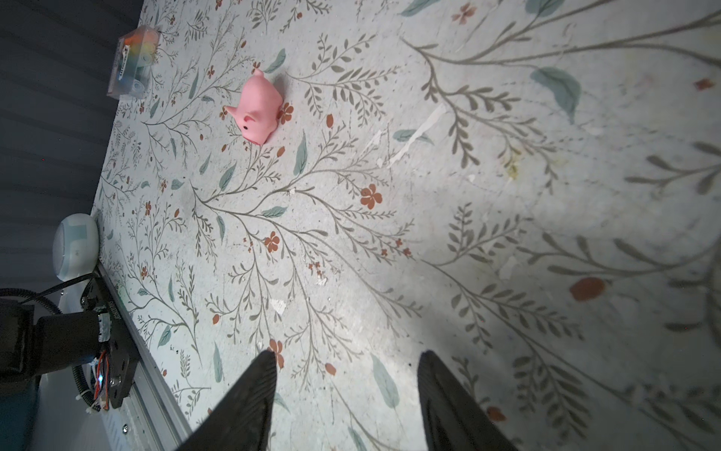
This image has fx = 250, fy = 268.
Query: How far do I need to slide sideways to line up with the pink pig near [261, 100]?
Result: 6.2 centimetres left
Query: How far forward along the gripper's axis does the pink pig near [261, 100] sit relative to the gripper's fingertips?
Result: 14.4 centimetres
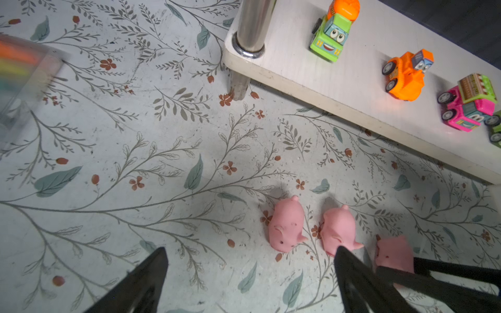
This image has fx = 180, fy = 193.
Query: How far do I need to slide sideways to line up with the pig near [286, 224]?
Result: 3.4 centimetres right
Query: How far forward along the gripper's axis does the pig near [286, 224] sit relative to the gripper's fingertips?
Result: 5.6 centimetres
